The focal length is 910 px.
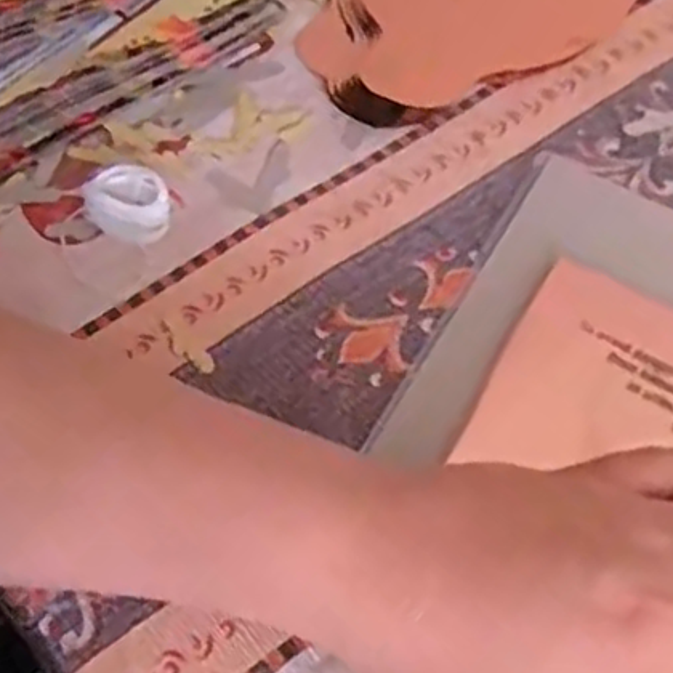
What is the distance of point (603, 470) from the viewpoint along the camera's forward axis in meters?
0.290

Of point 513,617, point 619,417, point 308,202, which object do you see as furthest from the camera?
point 308,202

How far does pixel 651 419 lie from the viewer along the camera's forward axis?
312mm

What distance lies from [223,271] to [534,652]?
0.160 meters

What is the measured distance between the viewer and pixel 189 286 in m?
0.326

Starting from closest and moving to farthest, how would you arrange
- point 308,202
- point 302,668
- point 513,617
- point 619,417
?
point 513,617 → point 302,668 → point 619,417 → point 308,202

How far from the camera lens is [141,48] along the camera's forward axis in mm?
347

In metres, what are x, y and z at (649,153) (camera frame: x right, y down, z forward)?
(0.118, -0.072, 0.371)

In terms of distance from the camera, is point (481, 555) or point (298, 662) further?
point (298, 662)

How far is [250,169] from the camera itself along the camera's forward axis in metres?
0.351

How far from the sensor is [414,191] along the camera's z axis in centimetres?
35.6

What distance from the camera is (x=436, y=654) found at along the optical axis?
0.241 meters

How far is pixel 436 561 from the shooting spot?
9.73 inches

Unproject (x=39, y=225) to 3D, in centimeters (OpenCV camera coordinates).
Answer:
(-11.2, -4.2, 32.9)

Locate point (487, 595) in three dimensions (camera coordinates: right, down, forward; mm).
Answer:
(36, 63, 242)

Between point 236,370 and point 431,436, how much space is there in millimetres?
67

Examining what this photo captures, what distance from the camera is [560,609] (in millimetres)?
239

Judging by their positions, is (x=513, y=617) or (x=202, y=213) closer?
(x=513, y=617)

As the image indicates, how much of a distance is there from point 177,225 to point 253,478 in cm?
10.9

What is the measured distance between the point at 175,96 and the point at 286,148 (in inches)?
2.05

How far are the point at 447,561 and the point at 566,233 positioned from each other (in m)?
0.149

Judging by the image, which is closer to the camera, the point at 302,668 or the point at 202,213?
the point at 302,668

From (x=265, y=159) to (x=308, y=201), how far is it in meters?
0.026
